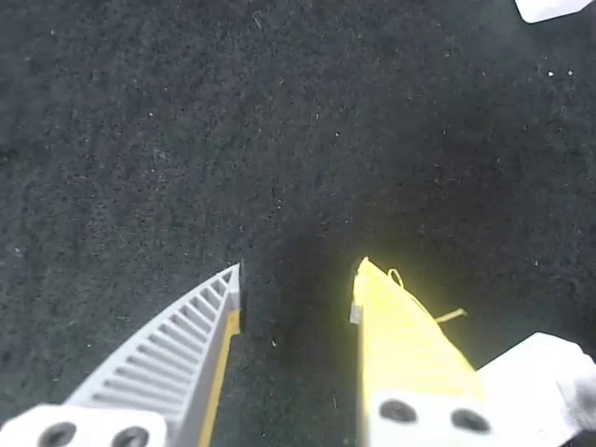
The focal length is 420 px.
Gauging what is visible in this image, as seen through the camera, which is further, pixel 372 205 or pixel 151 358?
pixel 372 205

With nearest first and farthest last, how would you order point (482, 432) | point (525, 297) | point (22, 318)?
point (482, 432) < point (22, 318) < point (525, 297)

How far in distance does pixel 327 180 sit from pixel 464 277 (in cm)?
6.5

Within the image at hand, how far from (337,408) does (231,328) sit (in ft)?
0.215

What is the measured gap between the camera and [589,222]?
0.565 feet

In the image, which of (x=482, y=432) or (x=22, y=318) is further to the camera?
(x=22, y=318)

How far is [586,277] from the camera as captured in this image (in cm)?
17.0

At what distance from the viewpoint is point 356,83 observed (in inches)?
6.50

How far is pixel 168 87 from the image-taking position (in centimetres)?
15.6

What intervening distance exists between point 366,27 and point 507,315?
125 millimetres

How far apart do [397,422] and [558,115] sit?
0.513 ft

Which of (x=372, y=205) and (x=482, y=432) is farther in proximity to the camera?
(x=372, y=205)

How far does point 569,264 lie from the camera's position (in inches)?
6.68

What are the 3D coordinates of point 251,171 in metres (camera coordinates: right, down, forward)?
(-0.013, -0.017, 0.157)

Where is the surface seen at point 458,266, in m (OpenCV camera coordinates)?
(0.066, 0.019, 0.164)

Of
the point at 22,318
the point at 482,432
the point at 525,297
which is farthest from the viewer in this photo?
the point at 525,297

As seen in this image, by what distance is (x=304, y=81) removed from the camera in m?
0.163

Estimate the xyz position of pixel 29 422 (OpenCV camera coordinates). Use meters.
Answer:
(-0.042, 0.033, 0.069)

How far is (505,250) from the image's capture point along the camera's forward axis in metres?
0.167

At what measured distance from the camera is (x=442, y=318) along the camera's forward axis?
6.39 inches

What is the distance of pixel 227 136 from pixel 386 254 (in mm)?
75

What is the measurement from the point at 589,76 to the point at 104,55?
0.639ft

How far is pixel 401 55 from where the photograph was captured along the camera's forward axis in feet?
0.553
